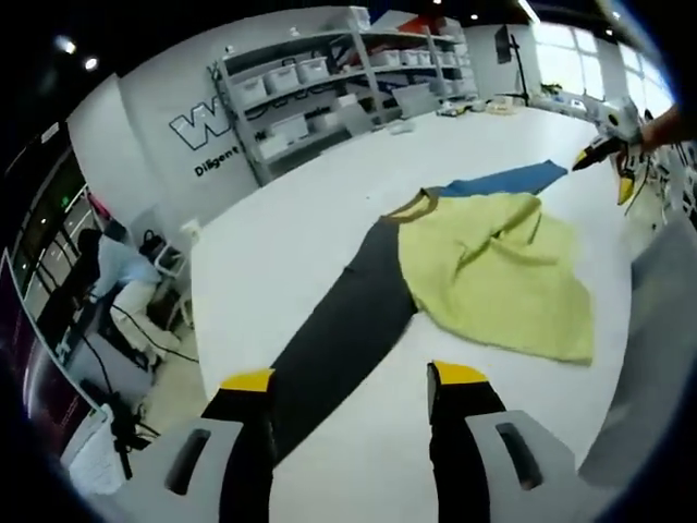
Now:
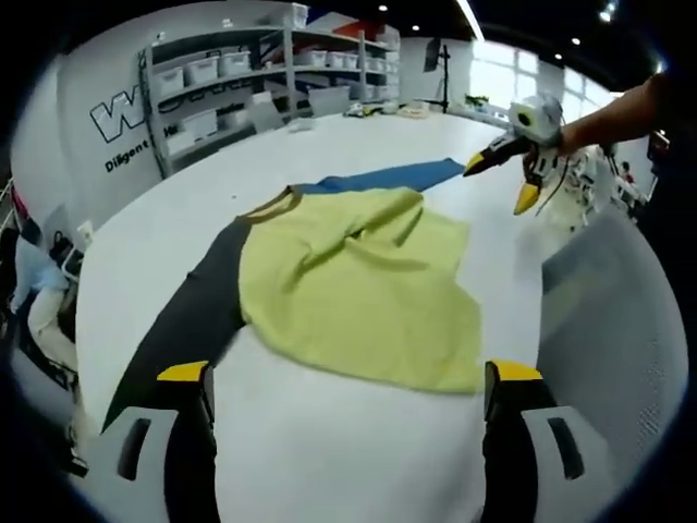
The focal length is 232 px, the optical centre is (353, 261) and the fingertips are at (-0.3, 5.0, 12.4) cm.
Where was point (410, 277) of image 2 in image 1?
[544, 271]
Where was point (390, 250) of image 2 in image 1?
[524, 248]
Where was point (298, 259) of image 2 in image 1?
[458, 256]
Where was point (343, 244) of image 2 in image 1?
[488, 243]
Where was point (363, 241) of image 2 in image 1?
[503, 240]
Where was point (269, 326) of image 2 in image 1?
[443, 312]
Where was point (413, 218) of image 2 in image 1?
[537, 220]
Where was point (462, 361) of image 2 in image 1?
[583, 339]
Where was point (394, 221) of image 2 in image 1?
[524, 223]
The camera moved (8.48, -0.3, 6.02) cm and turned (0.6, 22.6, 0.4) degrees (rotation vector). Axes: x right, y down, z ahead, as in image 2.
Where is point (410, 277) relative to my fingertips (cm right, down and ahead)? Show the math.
In image 1: (544, 271)
Lens distortion: too large to triangulate
Estimated depth ≈ 25.7 cm
Right of the camera = (x - centre x) * depth / focal length = (410 - 353) * 25.7 / 232 = 6.3 cm
Down from the camera = (y - centre y) * depth / focal length = (277 - 261) * 25.7 / 232 = 1.8 cm
From the fingertips = (right, down, depth) - fingertips = (6.3, 1.8, 25.7) - (-0.3, 5.0, 12.4) = (6.6, -3.2, 13.3) cm
Between the fingers? no
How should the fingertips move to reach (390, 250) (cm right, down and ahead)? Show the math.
In image 1: (524, 248)
Lens distortion: too large to triangulate
Estimated depth ≈ 29.6 cm
Right of the camera = (x - centre x) * depth / focal length = (390 - 353) * 29.6 / 232 = 4.7 cm
Down from the camera = (y - centre y) * depth / focal length = (250 - 261) * 29.6 / 232 = -1.4 cm
From the fingertips = (right, down, depth) - fingertips = (4.7, -1.4, 29.6) - (-0.3, 5.0, 12.4) = (5.0, -6.4, 17.2) cm
Between the fingers? no
